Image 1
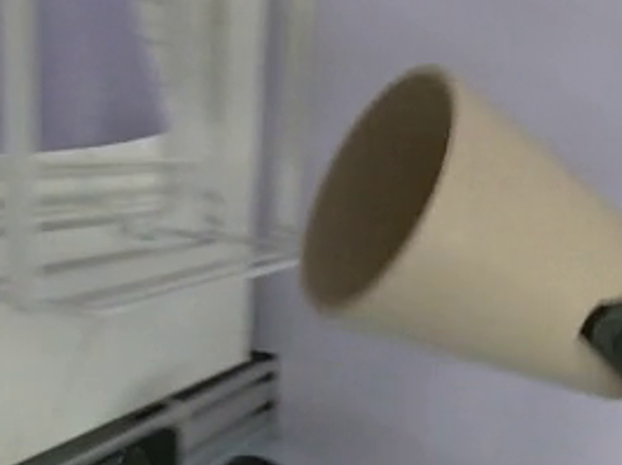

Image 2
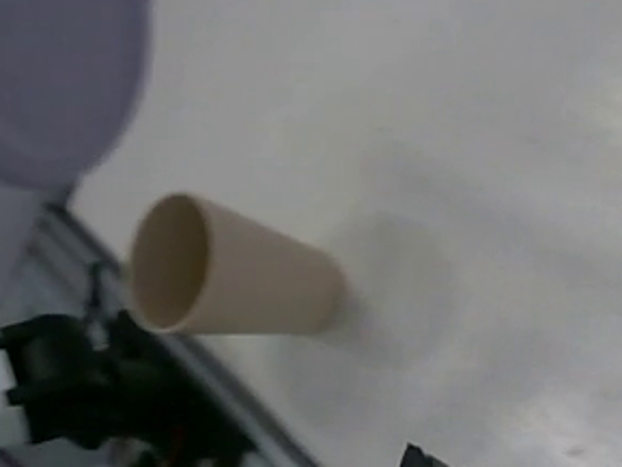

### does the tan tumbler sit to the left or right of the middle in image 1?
Right

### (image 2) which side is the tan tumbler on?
Left

